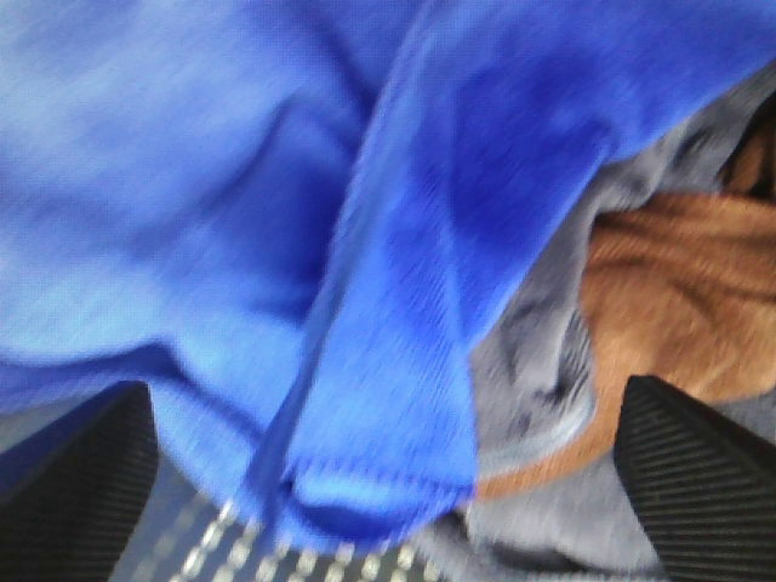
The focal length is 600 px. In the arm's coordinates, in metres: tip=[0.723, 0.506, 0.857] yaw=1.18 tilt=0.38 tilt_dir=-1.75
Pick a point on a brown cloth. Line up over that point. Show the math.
Brown cloth: pixel (679, 291)
Spot straight below the gripper: (442, 321)
Error right in the picture: about 0.057 m
Error up in the picture: about 0.005 m
Picture right, in the arm's axes = (cos(yaw), sin(yaw)) = (cos(1.18), sin(1.18)) = (0.381, 0.925)
Picture up, in the arm's axes = (-sin(yaw), cos(yaw)) = (-0.925, 0.381)
Move = error right * picture right + error up * picture up = 0.057 * (0.381, 0.925) + 0.005 * (-0.925, 0.381) = (0.017, 0.055) m
New position = tip + move = (0.723, 0.506) + (0.017, 0.055) = (0.740, 0.561) m
Distance to move = sqrt(0.017^2 + 0.055^2) = 0.058 m
Lined up already (within 0.02 m)? 0.058 >= 0.02, so no
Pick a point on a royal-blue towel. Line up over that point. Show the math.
Royal-blue towel: pixel (243, 194)
Spot straight below the gripper: (442, 321)
Error right in the picture: about -0.055 m
Error up in the picture: about 0.028 m
Picture right, in the arm's axes = (cos(yaw), sin(yaw)) = (cos(1.18), sin(1.18)) = (0.381, 0.925)
Picture up, in the arm's axes = (-sin(yaw), cos(yaw)) = (-0.925, 0.381)
Move = error right * picture right + error up * picture up = -0.055 * (0.381, 0.925) + 0.028 * (-0.925, 0.381) = (-0.047, -0.040) m
New position = tip + move = (0.723, 0.506) + (-0.047, -0.040) = (0.676, 0.466) m
Distance to move = sqrt((-0.047)^2 + (-0.040)^2) = 0.062 m
Lined up already (within 0.02 m)? 0.062 >= 0.02, so no
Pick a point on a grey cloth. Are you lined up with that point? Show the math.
Grey cloth: pixel (546, 352)
Spot straight below the gripper: (442, 321)
Error right in the picture: about 0.026 m
Error up in the picture: about -0.014 m
Picture right, in the arm's axes = (cos(yaw), sin(yaw)) = (cos(1.18), sin(1.18)) = (0.381, 0.925)
Picture up, in the arm's axes = (-sin(yaw), cos(yaw)) = (-0.925, 0.381)
Move = error right * picture right + error up * picture up = 0.026 * (0.381, 0.925) + (-0.014) * (-0.925, 0.381) = (0.023, 0.019) m
New position = tip + move = (0.723, 0.506) + (0.023, 0.019) = (0.746, 0.525) m
Distance to move = sqrt(0.023^2 + 0.019^2) = 0.030 m
Lined up (within 0.02 m)? 0.030 >= 0.02, so no
